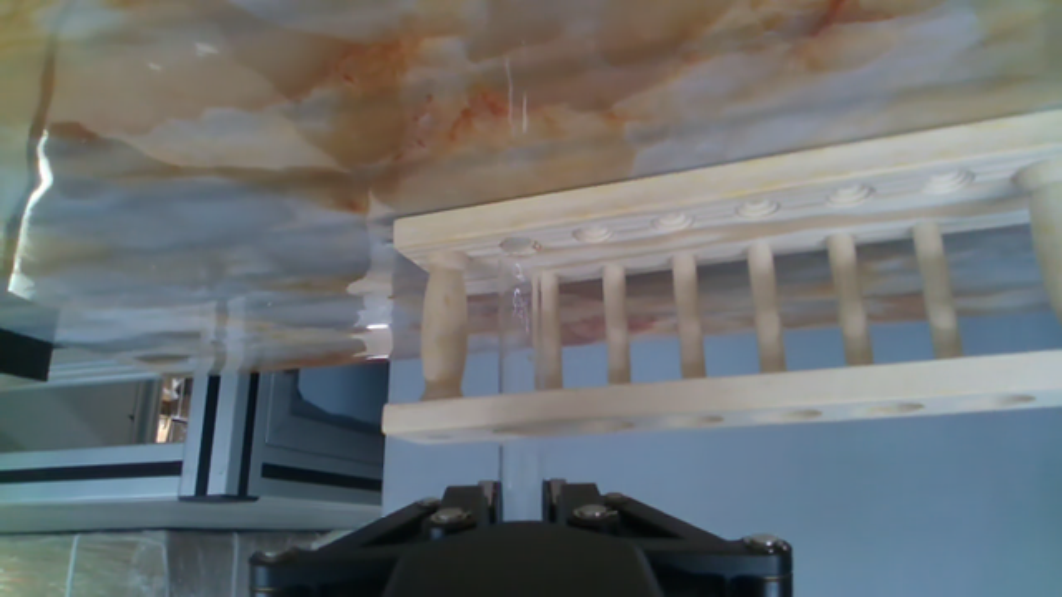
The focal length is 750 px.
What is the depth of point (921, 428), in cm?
57.9
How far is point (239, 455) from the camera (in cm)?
63.0
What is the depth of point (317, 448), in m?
0.742
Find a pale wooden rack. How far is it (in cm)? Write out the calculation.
Pixel: (923, 184)
Edges: (715, 167), (733, 425)
Size in pixels = √((733 − 715)² + (425 − 167)²) = 259 px
Real size ≈ 8.8 cm
Distance from the camera = focal length × real size / size in pixels = 750 × 8.8 / 259 = 25.5 cm
